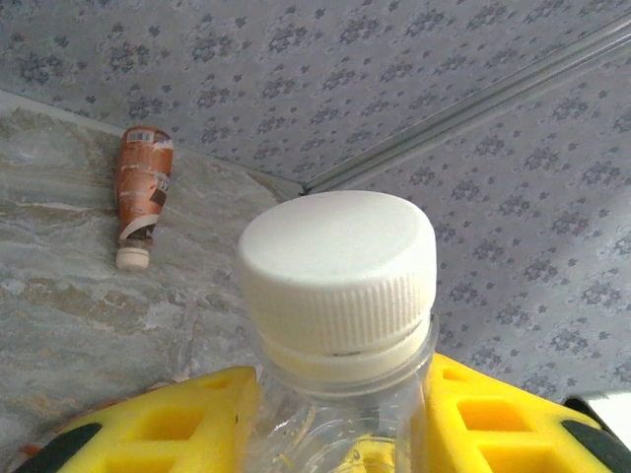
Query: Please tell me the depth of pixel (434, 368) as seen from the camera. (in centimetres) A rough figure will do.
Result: approx. 8 cm
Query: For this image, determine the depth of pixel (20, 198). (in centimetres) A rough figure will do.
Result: approx. 37 cm
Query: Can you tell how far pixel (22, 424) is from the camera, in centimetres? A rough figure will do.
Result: approx. 31 cm
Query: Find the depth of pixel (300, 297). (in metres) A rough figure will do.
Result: approx. 0.06 m
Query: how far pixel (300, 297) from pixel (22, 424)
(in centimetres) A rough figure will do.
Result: approx. 37 cm
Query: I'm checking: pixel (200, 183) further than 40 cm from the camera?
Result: yes
